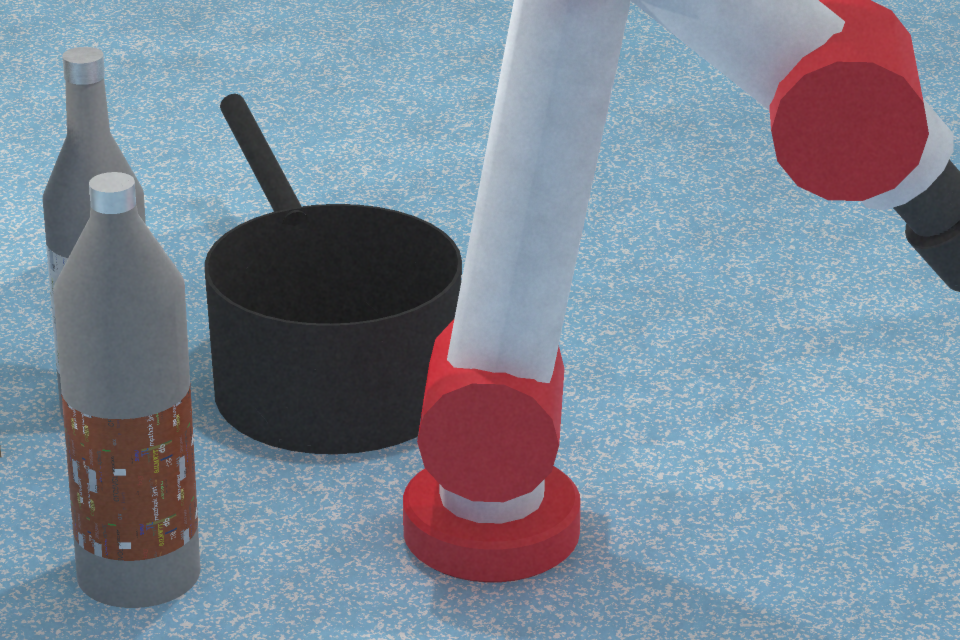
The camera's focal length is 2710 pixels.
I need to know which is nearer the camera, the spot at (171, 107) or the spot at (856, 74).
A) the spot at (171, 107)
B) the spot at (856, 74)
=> B)
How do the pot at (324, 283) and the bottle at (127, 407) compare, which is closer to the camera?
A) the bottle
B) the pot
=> A)
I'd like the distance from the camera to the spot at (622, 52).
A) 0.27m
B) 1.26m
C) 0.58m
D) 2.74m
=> D)
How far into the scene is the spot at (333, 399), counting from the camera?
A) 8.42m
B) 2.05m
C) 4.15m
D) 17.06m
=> B)
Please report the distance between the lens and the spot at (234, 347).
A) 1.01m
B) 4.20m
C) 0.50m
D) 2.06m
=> D)
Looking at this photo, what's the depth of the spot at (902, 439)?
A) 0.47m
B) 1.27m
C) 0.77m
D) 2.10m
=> D)
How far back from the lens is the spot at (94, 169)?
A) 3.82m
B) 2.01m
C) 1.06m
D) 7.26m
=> B)
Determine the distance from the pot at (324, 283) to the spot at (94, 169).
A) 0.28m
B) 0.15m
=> A)
